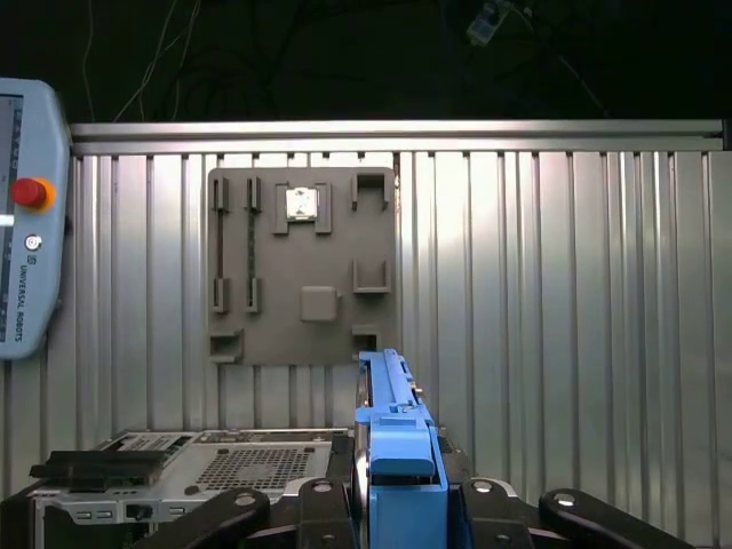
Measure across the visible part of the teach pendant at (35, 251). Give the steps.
Actual span ≈ 28.7 cm
Edge pixels: (35, 80), (35, 351)
Apparent span = 351 − 80 = 271 px
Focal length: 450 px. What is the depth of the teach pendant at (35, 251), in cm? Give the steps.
Distance from the camera = focal length × actual span / apparent span = 450 × 28.7 / 271 = 47.7 cm
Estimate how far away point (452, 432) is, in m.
0.508
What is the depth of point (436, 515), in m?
0.113
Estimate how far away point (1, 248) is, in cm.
46.9
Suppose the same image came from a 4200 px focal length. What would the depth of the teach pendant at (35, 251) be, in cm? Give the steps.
Distance from the camera = focal length × actual span / apparent span = 4200 × 28.7 / 271 = 444.8 cm
